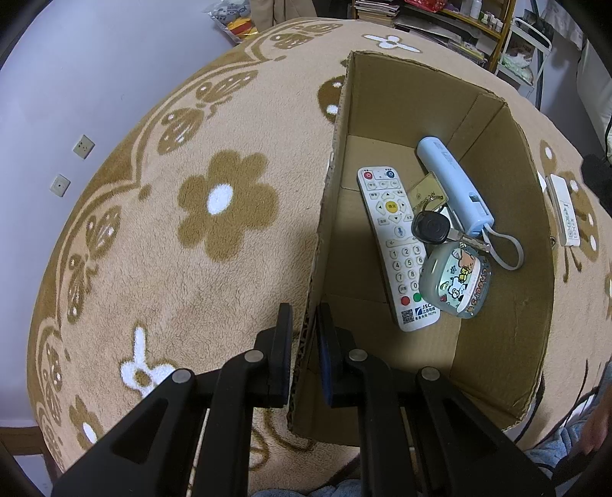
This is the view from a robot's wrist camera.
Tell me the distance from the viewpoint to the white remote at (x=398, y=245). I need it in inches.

7.0

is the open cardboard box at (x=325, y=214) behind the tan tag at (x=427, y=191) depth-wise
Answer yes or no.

No

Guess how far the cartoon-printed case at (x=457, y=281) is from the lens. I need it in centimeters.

14.0

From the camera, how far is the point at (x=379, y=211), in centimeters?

18.7

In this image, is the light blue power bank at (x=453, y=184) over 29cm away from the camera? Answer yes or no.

No

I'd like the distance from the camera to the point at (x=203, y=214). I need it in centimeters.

22.0

